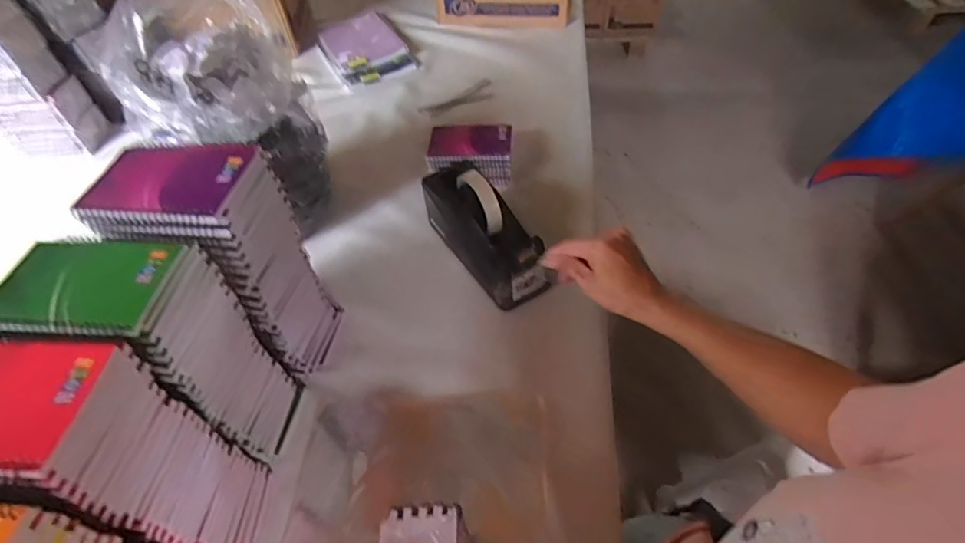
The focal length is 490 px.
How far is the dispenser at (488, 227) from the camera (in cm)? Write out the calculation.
Endpoints: (432, 172), (536, 296)
Physical size: about 20.9 cm
Apparent size = sqrt((536 - 432)^2 + (296 - 172)^2) = 162 px
Distance = focal length * physical size / apparent size = 490 * 20.9 / 162 = 63.2 cm
